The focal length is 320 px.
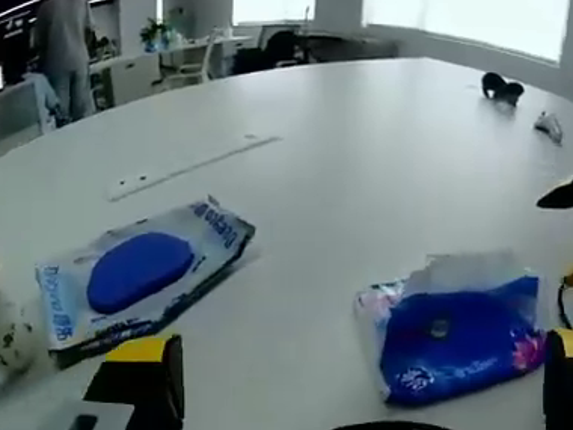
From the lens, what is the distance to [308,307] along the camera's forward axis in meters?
0.241

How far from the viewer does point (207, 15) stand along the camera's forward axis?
4.317 metres

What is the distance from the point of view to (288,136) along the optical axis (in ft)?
1.746

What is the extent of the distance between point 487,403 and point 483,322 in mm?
61

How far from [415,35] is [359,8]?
638 mm

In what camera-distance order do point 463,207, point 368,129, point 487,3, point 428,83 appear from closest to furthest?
point 463,207 → point 368,129 → point 428,83 → point 487,3

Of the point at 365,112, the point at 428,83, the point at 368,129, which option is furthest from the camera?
the point at 428,83

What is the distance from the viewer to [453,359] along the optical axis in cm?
17.4

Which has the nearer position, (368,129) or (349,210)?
(349,210)

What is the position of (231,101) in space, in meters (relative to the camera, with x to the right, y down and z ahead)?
(-0.143, -0.271, 0.742)

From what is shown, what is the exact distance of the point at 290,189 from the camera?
0.388 metres

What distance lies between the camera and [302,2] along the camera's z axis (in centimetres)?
292.7

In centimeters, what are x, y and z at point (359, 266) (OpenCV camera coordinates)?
(6.4, 4.6, 27.4)

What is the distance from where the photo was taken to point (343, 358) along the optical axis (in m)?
0.200

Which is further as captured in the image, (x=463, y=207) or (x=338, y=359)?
(x=463, y=207)

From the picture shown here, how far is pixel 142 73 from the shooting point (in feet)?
8.601

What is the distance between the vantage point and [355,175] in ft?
1.345

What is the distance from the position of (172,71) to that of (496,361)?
350.3 cm

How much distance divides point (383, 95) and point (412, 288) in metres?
0.710

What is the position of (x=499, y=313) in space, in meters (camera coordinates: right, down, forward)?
(0.150, 0.074, 0.186)

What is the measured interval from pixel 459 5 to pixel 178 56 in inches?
108.14

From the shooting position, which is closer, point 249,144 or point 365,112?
point 249,144

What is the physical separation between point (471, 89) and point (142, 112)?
1.041m
